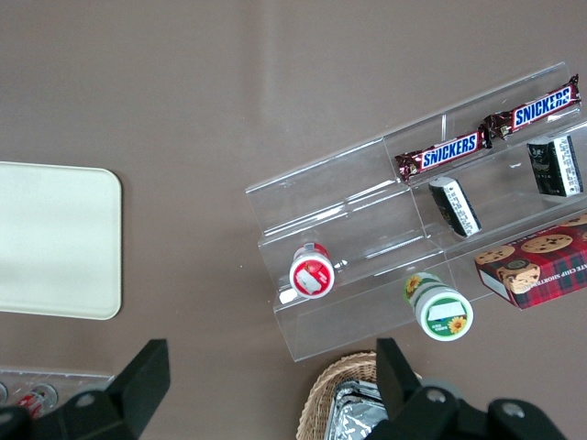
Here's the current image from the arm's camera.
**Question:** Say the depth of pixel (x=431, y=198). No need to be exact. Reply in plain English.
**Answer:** Measured from the camera, pixel (x=431, y=198) is 564mm away.

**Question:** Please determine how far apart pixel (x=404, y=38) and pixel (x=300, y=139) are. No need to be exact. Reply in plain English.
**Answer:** As the crow flies, pixel (x=404, y=38) to pixel (x=300, y=139) is 212mm.

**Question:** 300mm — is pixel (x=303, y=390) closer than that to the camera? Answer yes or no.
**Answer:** no

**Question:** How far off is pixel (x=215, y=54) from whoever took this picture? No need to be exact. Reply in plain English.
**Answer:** Measured from the camera, pixel (x=215, y=54) is 553mm away.

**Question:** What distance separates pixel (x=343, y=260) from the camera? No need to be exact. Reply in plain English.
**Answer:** Pixel (x=343, y=260) has a depth from the camera of 590mm.

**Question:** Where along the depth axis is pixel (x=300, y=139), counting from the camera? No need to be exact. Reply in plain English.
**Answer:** From the lens, pixel (x=300, y=139) is about 566mm away.

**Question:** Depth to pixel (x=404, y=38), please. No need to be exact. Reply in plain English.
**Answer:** The picture puts pixel (x=404, y=38) at a depth of 539mm.

